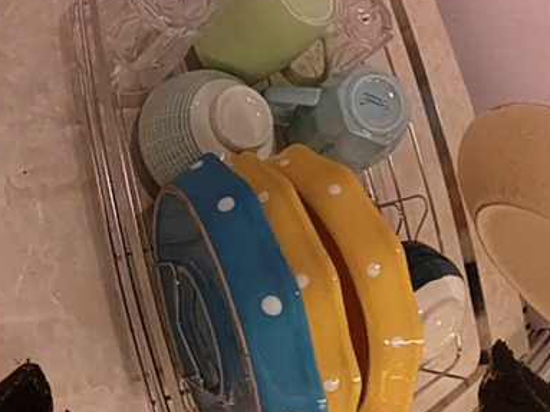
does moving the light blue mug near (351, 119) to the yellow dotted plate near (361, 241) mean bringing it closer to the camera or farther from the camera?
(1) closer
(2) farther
(1) closer
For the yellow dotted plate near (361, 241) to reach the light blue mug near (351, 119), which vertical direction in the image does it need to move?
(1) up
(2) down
(1) up
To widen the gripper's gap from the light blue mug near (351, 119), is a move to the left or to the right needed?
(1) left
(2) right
(1) left
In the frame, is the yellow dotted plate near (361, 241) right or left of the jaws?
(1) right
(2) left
(1) right
